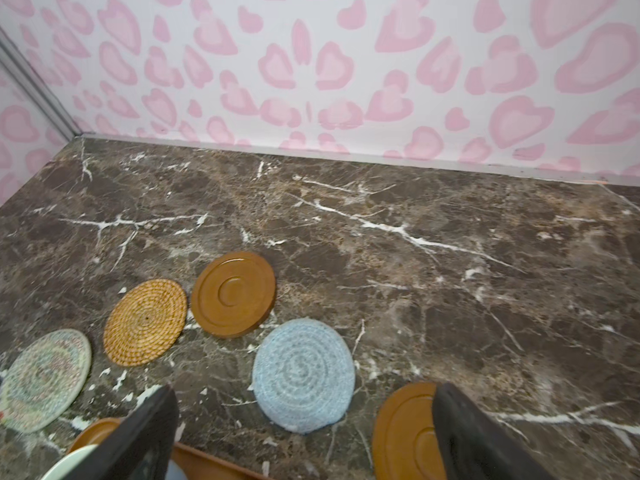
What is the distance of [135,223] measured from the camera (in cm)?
45.6

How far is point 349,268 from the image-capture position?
1.233 feet

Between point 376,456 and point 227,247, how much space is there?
0.955ft

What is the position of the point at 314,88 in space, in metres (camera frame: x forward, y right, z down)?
(0.451, -0.011, -0.223)

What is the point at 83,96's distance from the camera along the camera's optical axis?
57.9 centimetres

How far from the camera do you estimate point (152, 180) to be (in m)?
0.513

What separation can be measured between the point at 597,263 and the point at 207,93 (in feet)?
1.983

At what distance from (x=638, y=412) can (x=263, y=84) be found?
56.6cm

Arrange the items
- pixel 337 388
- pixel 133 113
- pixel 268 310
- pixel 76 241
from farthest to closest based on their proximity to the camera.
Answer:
1. pixel 133 113
2. pixel 76 241
3. pixel 268 310
4. pixel 337 388

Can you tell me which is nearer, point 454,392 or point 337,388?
point 454,392

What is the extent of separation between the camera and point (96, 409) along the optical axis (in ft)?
1.007

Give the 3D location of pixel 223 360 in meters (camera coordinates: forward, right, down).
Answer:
(0.325, -0.111, 0.128)

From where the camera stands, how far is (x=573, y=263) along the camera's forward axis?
0.355m

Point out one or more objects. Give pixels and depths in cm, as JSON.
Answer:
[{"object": "brown coaster", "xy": [407, 438], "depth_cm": 26.6}]

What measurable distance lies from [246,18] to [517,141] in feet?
1.386

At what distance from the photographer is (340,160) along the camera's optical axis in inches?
19.35

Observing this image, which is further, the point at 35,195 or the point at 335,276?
the point at 35,195

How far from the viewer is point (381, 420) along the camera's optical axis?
27.4cm
